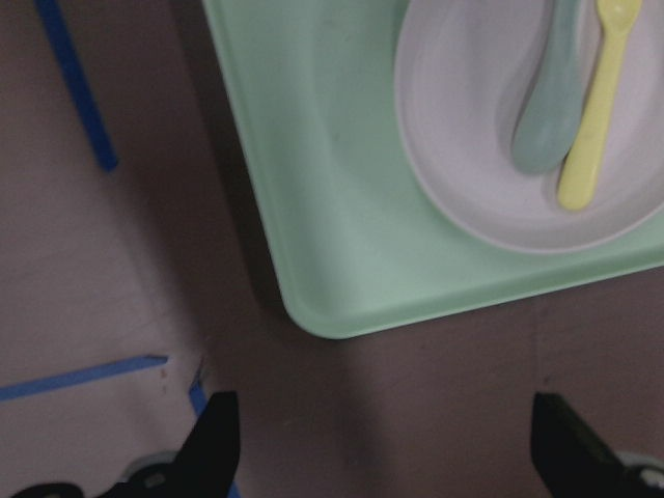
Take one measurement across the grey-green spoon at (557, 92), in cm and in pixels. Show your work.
Actual size ≈ 8.1 cm
Edges: (533, 172), (575, 35)
Size in pixels = √((575 - 533)² + (172 - 35)²) = 143 px
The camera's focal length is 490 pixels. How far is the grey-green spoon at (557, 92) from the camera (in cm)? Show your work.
Distance = focal length × actual size / size in pixels = 490 × 8.1 / 143 = 27.8 cm
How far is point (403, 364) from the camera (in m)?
0.345
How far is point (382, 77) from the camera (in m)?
0.267
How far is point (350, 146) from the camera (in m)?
0.279
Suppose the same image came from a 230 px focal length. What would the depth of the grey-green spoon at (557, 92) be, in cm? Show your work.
Distance = focal length × actual size / size in pixels = 230 × 8.1 / 143 = 13.0 cm
